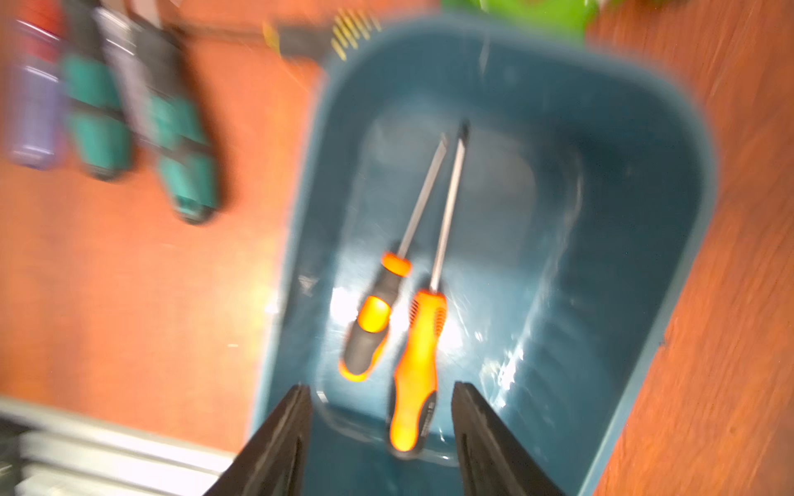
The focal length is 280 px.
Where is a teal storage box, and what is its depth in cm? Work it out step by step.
Location: (636, 240)
Edge pixels: (288, 240), (658, 346)
Span in the image = sqrt((658 - 288)**2 + (346 - 240)**2) = 385 px
Real span ~ 16.5 cm
Depth = focal length * real span / span in the image = 280 * 16.5 / 385 = 12.0 cm
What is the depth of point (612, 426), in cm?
12.4
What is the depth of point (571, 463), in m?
0.138
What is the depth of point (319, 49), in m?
0.154
